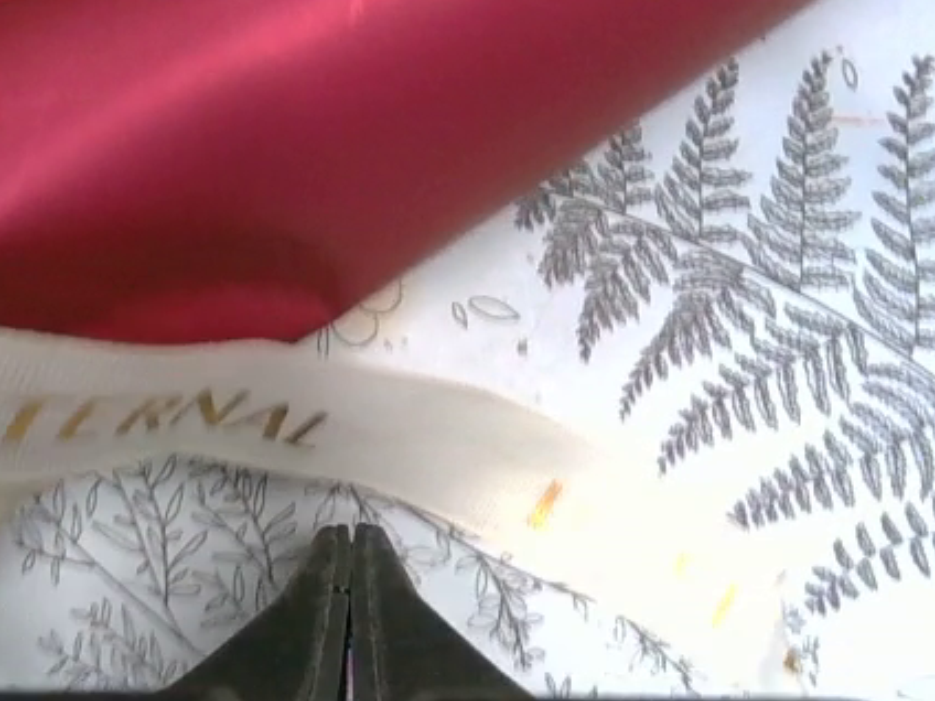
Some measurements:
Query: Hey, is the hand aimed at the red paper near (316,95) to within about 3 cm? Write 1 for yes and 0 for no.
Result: 0
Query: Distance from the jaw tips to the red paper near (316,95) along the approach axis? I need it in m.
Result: 0.008 m.
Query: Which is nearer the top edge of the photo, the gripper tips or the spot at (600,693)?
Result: The gripper tips.
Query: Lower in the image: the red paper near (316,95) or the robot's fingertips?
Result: The robot's fingertips.
